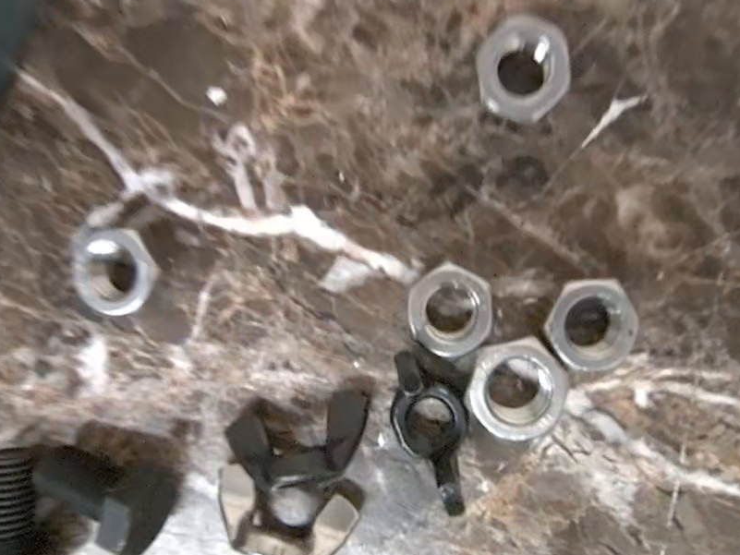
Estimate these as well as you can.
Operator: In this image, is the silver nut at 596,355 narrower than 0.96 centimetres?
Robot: No.
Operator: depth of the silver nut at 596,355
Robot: 15.3 centimetres.
